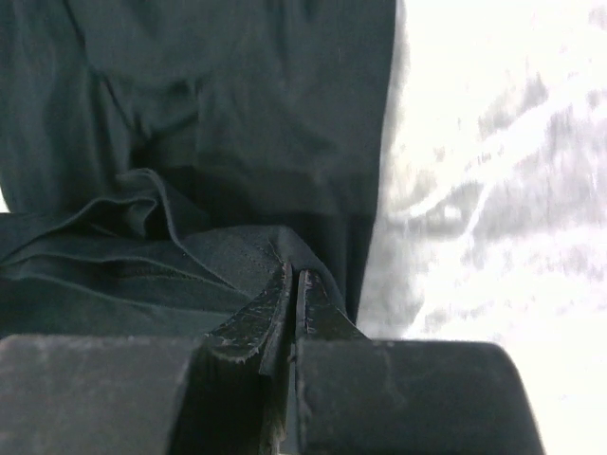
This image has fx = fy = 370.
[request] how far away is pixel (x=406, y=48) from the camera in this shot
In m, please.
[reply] Roughly 0.183 m from the viewpoint.
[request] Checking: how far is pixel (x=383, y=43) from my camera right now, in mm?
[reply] 177 mm, roughly.
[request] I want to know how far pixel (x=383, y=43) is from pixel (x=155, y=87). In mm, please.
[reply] They're about 121 mm apart.
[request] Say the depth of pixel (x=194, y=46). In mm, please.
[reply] It's roughly 192 mm from the lens.
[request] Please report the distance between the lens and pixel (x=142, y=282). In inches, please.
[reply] Roughly 7.7 in from the viewpoint.
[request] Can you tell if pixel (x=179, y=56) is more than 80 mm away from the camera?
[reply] yes
